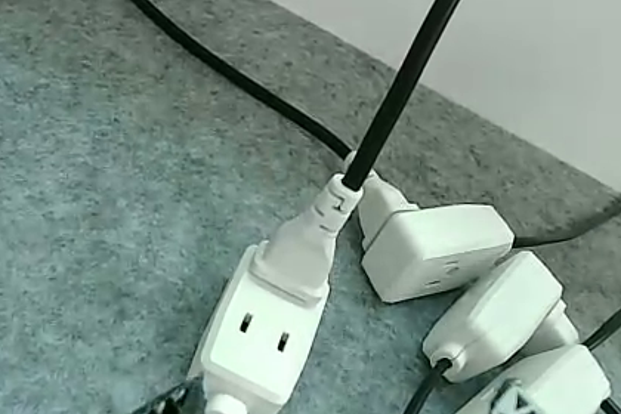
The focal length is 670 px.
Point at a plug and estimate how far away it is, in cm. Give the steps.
Pixel: (497, 317)
Edges: (465, 292), (521, 348)
Apparent size = sqrt((521 - 465)^2 + (348 - 292)^2) = 79 px
Real size ≈ 2.5 cm
Depth = focal length * real size / apparent size = 670 * 2.5 / 79 = 21.2 cm
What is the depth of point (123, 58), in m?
0.262
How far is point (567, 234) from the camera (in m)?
0.295
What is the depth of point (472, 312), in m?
0.214
